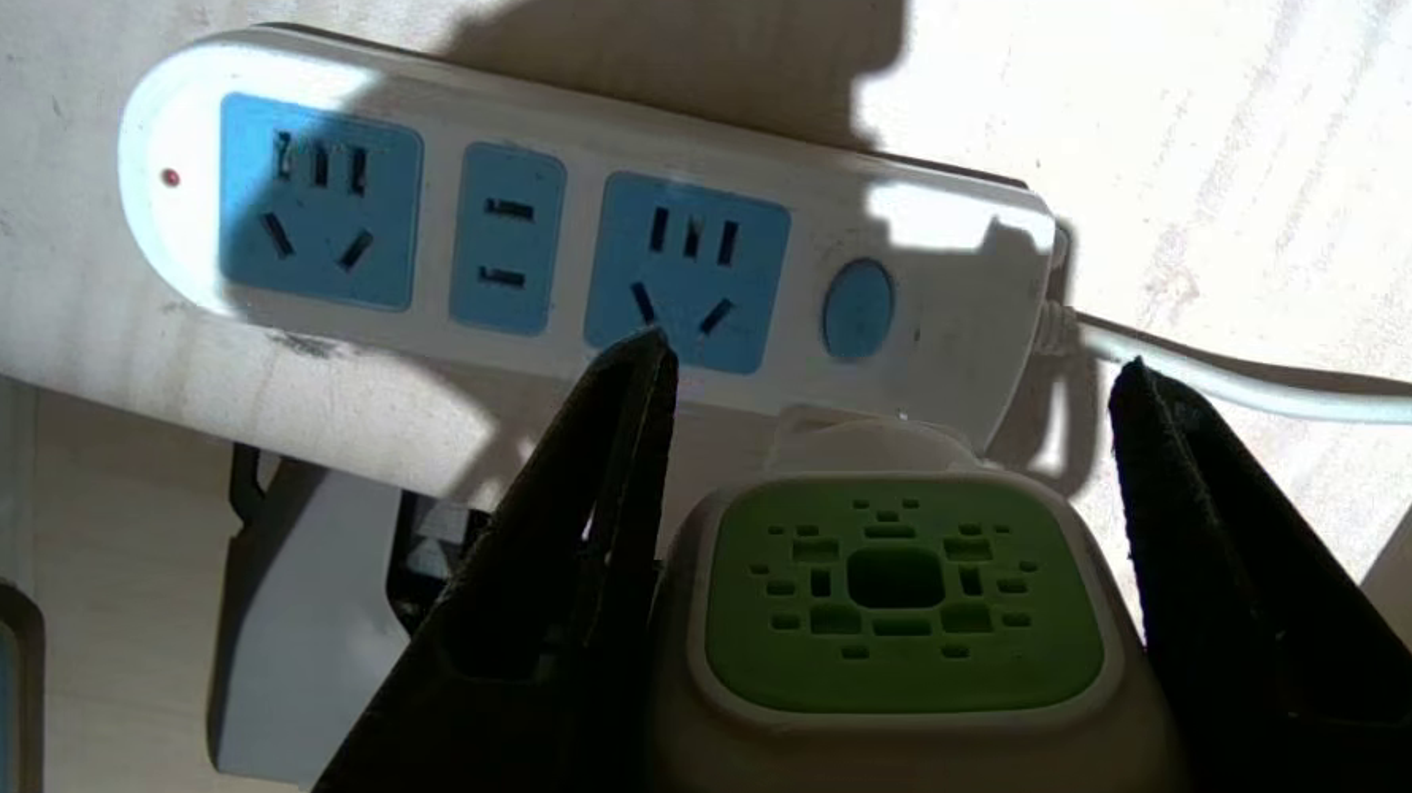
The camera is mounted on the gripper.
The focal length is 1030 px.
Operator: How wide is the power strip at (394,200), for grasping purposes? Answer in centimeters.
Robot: Around 5.2 cm, I'd say.
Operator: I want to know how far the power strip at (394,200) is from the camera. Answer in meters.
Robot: It's 0.180 m away.
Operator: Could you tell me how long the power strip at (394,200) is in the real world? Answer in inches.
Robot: My estimate is 6.6 in.
